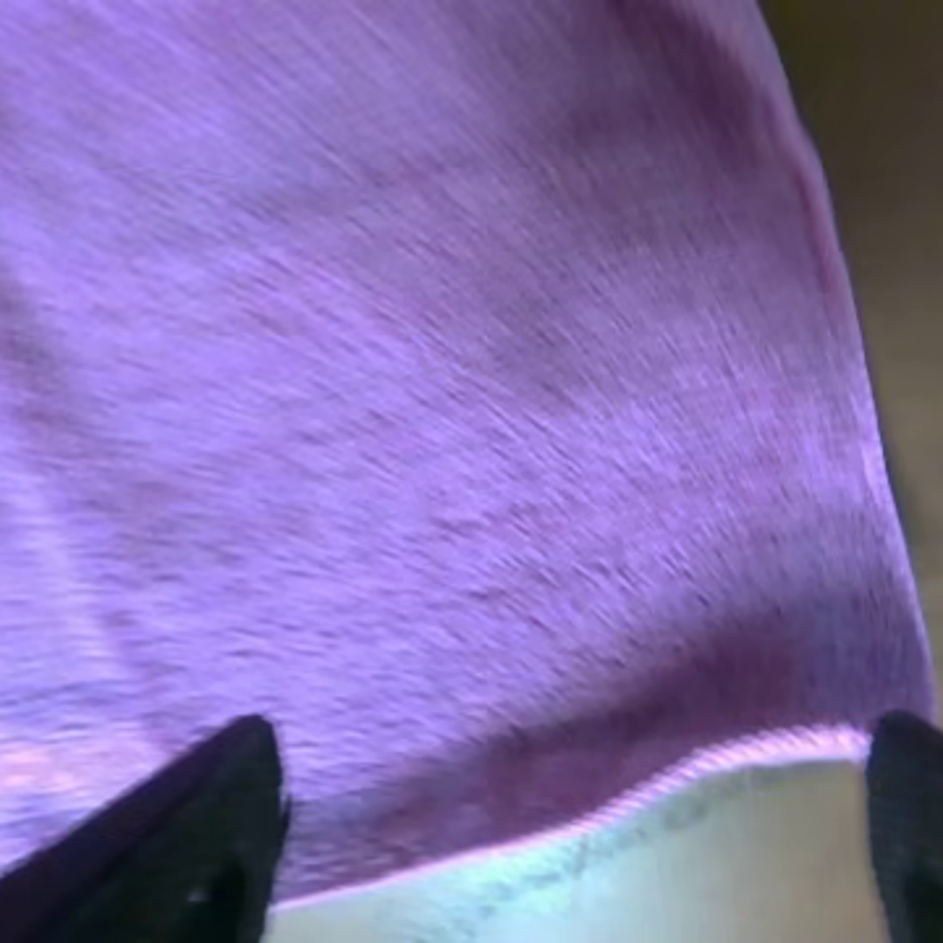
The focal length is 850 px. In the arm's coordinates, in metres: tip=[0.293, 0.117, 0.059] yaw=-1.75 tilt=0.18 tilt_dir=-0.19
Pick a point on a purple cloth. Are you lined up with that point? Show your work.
Purple cloth: pixel (299, 381)
Where the gripper would land: (563, 558)
Offset right in the picture: about -0.048 m
Offset up in the picture: about 0.034 m
Picture right, in the arm's axes = (cos(yaw), sin(yaw)) = (cos(-1.75), sin(-1.75)) = (-0.178, -0.984)
Picture up, in the arm's axes = (-sin(yaw), cos(yaw)) = (0.984, -0.178)
Move = offset right * picture right + offset up * picture up = -0.048 * (-0.178, -0.984) + 0.034 * (0.984, -0.178) = (0.042, 0.041) m
Target = tip + move = (0.293, 0.117) + (0.042, 0.041) = (0.335, 0.158) m
Length of the move = sqrt(0.042^2 + 0.041^2) = 0.059 m
Lined up (within 0.02 m)? 0.059 >= 0.02, so no
